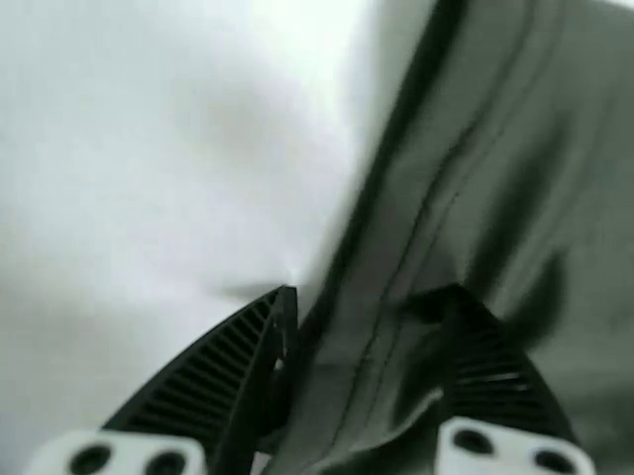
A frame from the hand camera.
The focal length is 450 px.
Compute the depth of the spot at pixel (180, 217) in camera coordinates. Round it.

0.13 meters

Compute the depth of the spot at pixel (421, 198) in camera coordinates. Round it.

0.12 meters

Compute the depth of the spot at pixel (237, 147) in camera coordinates. Round it.

0.12 meters

